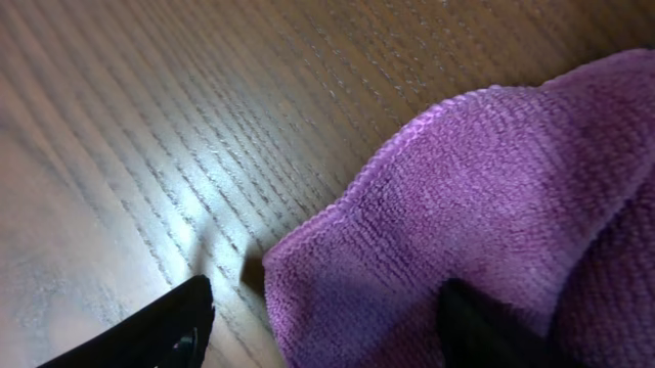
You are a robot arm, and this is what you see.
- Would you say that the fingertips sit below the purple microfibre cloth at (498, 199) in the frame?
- Yes.
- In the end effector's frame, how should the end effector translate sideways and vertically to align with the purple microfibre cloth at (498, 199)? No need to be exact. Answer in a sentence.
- You'd move 0.05 meters right and 0.03 meters up.
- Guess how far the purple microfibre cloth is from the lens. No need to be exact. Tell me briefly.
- 0.09 meters from the camera.
